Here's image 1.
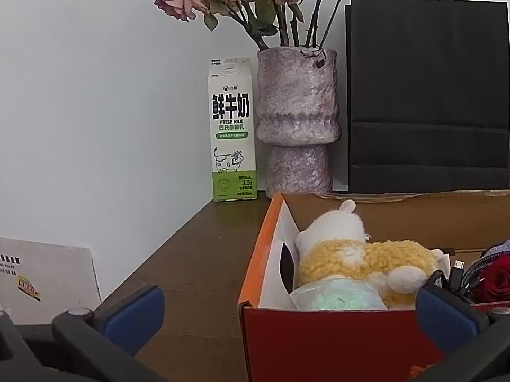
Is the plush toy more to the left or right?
right
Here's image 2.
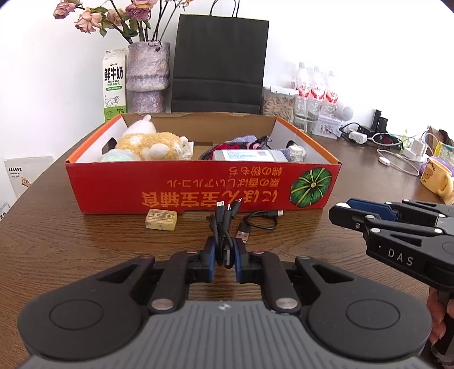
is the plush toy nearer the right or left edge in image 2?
left
